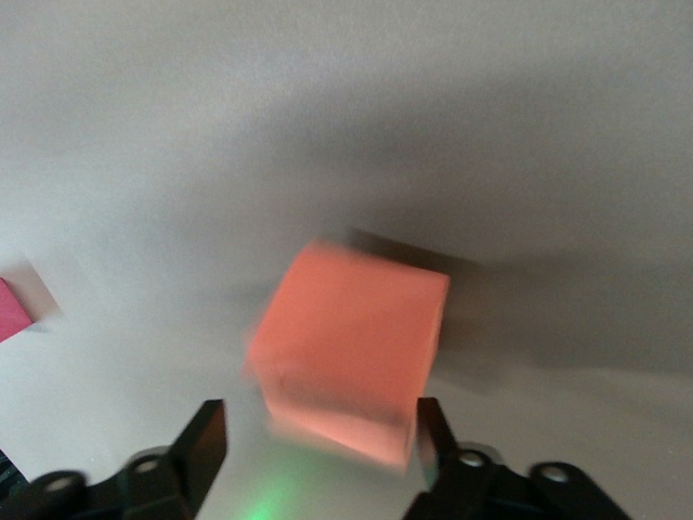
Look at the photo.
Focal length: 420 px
On the wrist camera, does the arm need to shift up or down to be pointed dead at the orange block @ x=352, y=353?
[1] down
[2] up

2

The gripper needs to line up with the orange block @ x=352, y=353; what side-to-side move does that take in inches?

Right by 0.5 in

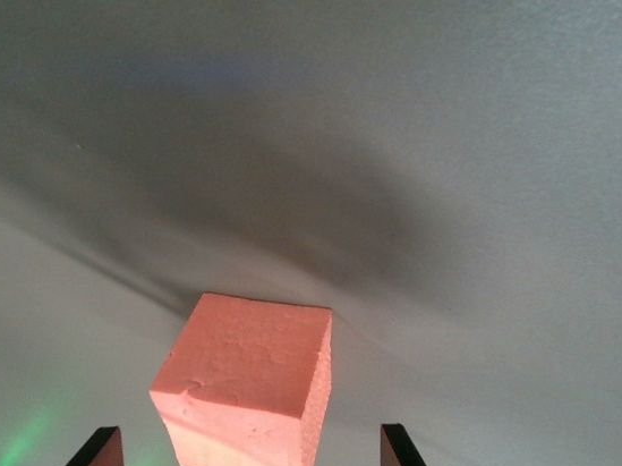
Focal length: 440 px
On the wrist camera, does the arm need to shift up or down to be pointed dead at the block @ x=248, y=390?
[1] up
[2] down

1

